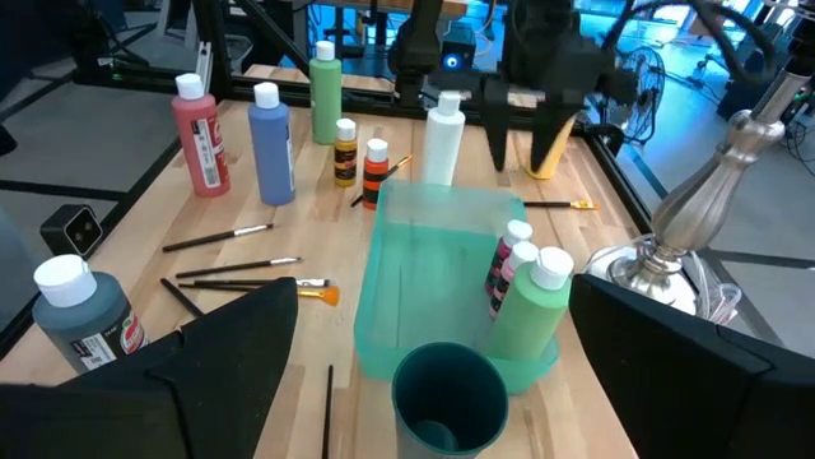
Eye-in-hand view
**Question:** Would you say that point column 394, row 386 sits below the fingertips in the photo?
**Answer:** Yep

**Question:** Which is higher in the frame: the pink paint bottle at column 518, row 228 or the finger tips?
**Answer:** The pink paint bottle at column 518, row 228

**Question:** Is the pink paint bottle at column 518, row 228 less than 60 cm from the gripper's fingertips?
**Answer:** Yep

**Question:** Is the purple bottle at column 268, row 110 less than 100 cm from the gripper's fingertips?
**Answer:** Yep

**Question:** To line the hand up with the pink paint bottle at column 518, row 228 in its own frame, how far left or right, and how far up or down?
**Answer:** 10.9 cm to the right, 10.0 cm down

